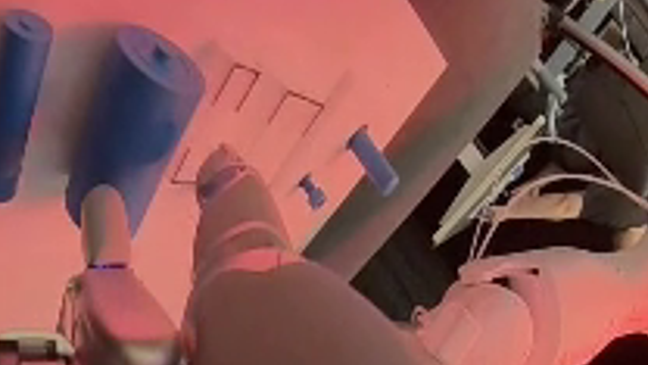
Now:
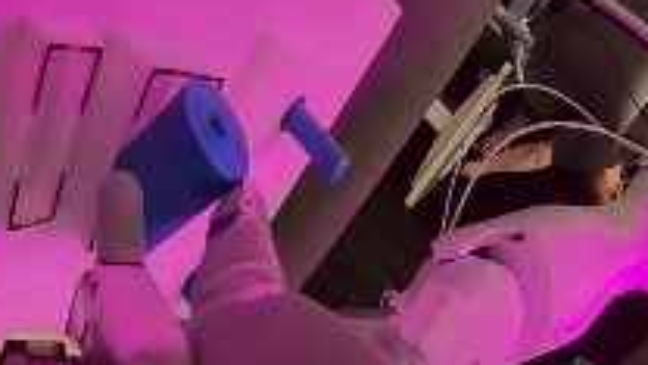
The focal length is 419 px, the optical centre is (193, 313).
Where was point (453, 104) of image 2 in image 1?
[486, 149]
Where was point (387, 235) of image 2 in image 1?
[416, 273]
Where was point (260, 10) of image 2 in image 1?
[348, 55]
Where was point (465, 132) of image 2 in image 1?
[496, 178]
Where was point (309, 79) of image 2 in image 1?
[374, 112]
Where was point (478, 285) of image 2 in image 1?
[493, 309]
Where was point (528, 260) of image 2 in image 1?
[540, 293]
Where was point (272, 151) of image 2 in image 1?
[336, 163]
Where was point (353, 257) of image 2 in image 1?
[378, 285]
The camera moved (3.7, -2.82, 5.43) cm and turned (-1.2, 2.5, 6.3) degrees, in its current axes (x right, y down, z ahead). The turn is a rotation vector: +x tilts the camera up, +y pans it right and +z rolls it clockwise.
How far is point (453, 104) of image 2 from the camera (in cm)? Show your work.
Match in image 1: (486, 149)
Lens distortion: too large to triangulate
Depth by eye ≈ 145.9 cm
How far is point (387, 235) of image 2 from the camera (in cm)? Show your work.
Match in image 1: (416, 273)
Lens distortion: too large to triangulate
Depth by eye ≈ 185.5 cm
